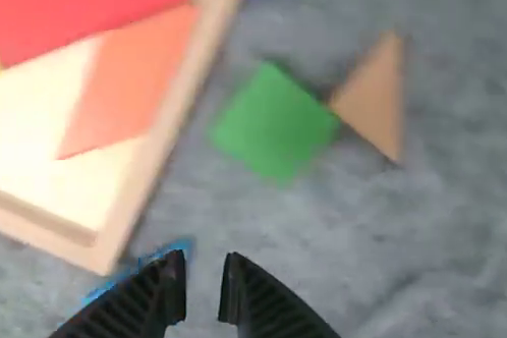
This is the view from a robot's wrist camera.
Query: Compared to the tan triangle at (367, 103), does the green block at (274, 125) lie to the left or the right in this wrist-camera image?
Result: left
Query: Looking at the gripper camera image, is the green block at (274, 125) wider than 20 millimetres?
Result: yes
